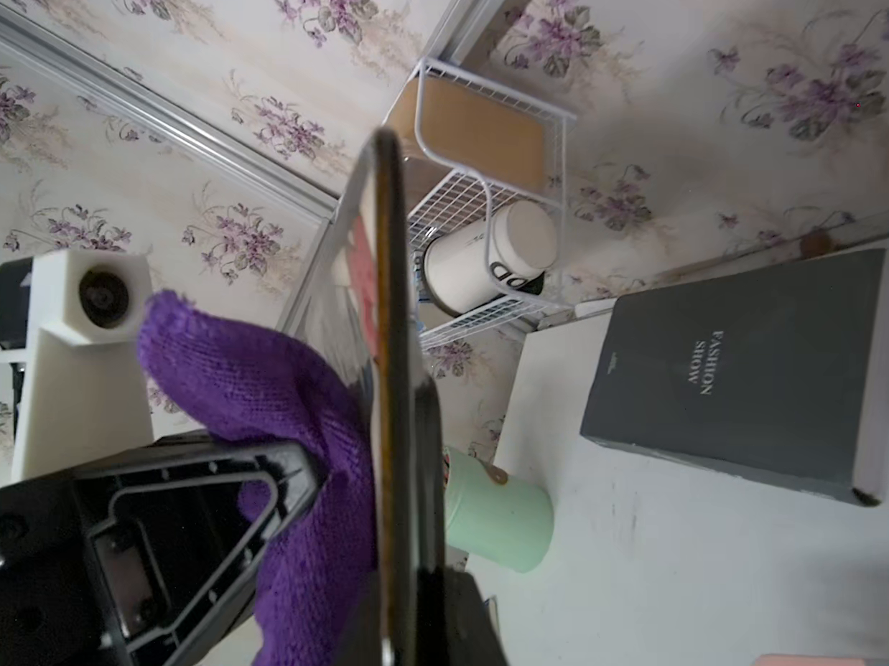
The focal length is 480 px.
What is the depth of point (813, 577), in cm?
35.3
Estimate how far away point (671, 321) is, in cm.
51.8
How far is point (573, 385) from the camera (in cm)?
69.2
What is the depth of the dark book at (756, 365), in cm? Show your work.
Physical size ≈ 26.3 cm
Edges: (602, 350), (884, 378)
Apparent size = √((884 - 602)² + (378 - 350)²) = 283 px
Depth = focal length × physical size / apparent size = 480 × 26.3 / 283 = 44.6 cm
